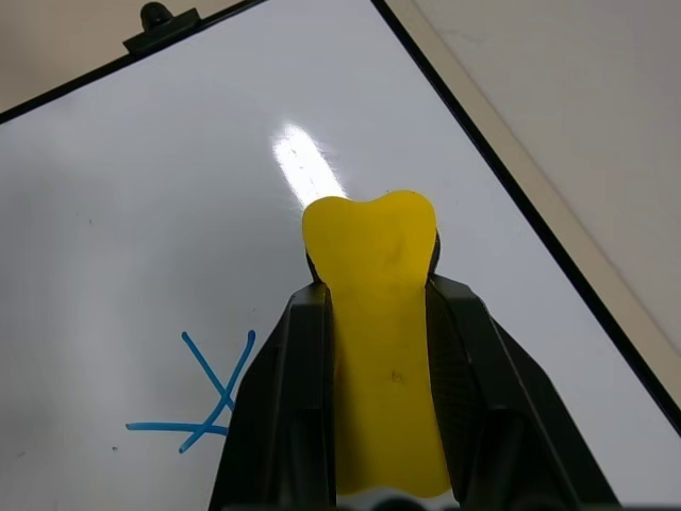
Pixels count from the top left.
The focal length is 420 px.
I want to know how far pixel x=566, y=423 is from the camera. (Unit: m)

0.061

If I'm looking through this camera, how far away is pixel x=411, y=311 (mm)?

90

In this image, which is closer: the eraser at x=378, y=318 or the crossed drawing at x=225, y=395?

eraser

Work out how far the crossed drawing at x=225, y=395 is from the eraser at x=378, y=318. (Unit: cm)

6.8

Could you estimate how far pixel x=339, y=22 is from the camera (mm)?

167

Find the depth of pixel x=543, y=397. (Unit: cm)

6.3

